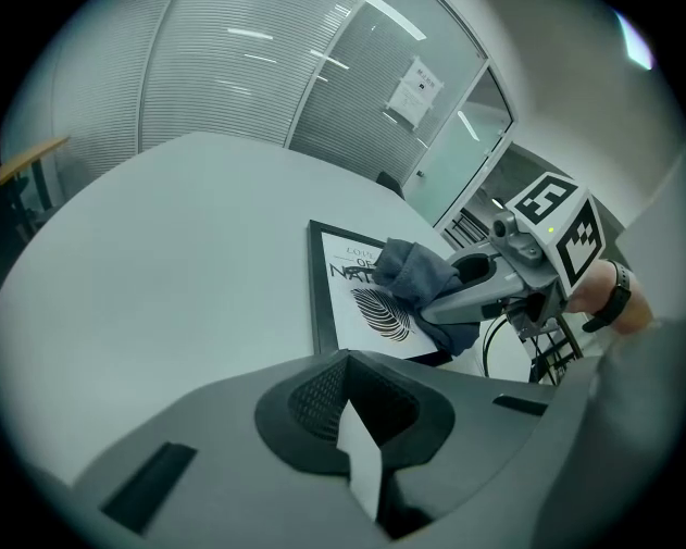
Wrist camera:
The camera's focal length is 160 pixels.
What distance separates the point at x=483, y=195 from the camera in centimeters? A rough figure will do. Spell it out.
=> Two hundred sixty centimetres.
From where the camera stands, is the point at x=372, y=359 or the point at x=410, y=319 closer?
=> The point at x=372, y=359.
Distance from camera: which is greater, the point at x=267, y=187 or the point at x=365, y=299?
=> The point at x=267, y=187.
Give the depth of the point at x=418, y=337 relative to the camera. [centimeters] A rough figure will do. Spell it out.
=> Sixteen centimetres.
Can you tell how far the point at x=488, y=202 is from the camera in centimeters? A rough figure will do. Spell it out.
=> Two hundred sixty-one centimetres.
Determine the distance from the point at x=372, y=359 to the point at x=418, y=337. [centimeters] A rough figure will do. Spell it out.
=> Ten centimetres.
